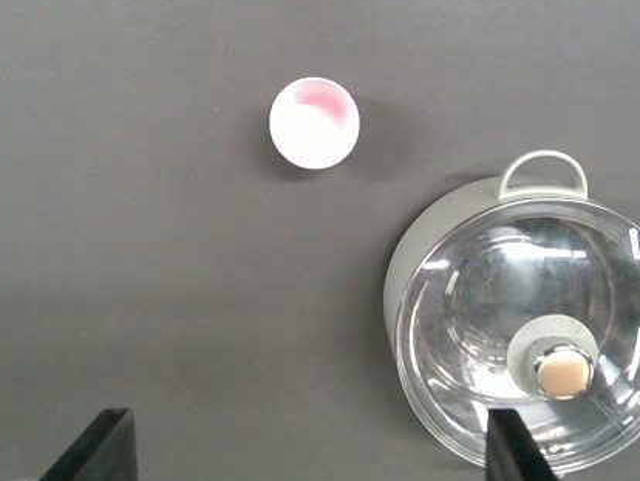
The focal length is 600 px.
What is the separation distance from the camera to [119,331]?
25.18 inches

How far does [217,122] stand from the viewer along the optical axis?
58.9 centimetres

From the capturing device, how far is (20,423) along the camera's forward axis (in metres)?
0.667

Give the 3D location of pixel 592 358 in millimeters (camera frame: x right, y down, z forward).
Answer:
(204, 88, 442)

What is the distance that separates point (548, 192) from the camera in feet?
1.541

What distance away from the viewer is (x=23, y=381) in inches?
25.86

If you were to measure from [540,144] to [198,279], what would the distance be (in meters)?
0.369

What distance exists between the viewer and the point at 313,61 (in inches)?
22.53

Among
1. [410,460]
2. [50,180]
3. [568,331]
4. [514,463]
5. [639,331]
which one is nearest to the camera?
[514,463]

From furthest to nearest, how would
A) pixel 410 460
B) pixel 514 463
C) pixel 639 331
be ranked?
pixel 410 460, pixel 639 331, pixel 514 463

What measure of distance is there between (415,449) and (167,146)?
16.23 inches

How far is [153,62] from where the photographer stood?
58.0 centimetres

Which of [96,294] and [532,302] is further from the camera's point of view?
[96,294]

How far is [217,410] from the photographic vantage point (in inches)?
25.71

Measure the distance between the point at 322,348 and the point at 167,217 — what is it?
209 millimetres

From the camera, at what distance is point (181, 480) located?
0.673 meters

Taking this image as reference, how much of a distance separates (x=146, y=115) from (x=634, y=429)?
52.7 centimetres

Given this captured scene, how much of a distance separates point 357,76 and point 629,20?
0.263 metres

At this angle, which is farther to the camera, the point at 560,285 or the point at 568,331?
the point at 560,285

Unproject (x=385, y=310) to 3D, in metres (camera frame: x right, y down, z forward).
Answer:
(0.062, 0.066, 0.569)

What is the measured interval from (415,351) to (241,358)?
0.215m

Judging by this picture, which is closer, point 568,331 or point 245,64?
point 568,331

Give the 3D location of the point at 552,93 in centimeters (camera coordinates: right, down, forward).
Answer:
(22.5, -14.2, 56.6)
